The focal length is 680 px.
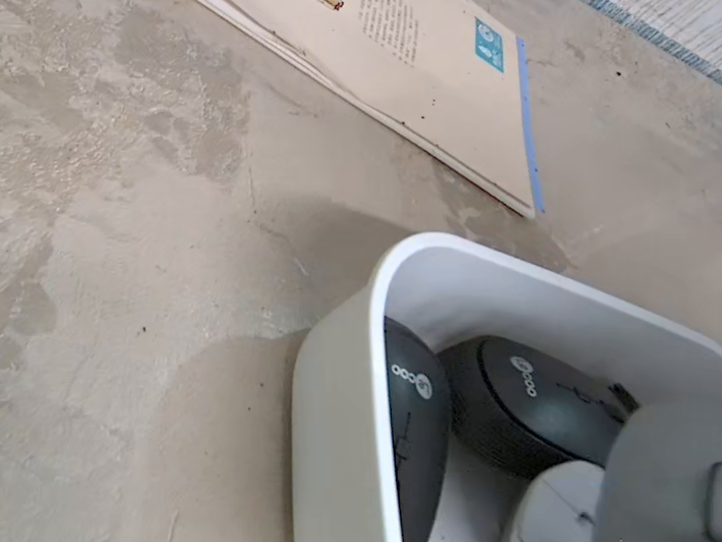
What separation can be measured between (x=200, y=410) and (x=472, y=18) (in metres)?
0.359

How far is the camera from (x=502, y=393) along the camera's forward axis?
0.296m

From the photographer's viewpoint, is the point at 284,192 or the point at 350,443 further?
the point at 284,192

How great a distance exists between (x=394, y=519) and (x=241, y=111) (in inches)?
7.70

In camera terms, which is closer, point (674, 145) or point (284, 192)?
point (284, 192)

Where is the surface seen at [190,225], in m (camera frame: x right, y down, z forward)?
(-0.073, -0.018, 0.279)

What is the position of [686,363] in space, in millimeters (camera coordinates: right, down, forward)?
(141, 38, 365)

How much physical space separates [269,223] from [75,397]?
12.3 cm

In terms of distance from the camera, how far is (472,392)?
299mm

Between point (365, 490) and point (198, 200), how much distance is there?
5.31 inches

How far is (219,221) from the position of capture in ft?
0.952

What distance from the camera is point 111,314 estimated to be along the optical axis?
23.9cm

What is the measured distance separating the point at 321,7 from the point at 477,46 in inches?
5.37

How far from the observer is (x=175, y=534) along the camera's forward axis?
0.226 m

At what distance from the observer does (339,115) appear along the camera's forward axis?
37.2 cm

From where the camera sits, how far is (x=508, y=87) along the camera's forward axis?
49.2 cm

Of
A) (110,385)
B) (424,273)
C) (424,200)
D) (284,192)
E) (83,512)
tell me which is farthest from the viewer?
(424,200)

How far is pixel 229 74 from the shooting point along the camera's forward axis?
330 mm

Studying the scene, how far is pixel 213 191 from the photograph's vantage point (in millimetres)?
294

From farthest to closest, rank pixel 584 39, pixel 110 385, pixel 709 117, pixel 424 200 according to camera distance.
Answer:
pixel 709 117 > pixel 584 39 > pixel 424 200 > pixel 110 385

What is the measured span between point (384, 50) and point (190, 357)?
0.235 metres

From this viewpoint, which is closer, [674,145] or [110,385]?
[110,385]

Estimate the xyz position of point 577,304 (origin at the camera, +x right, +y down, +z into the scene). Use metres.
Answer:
(0.084, 0.012, 0.318)
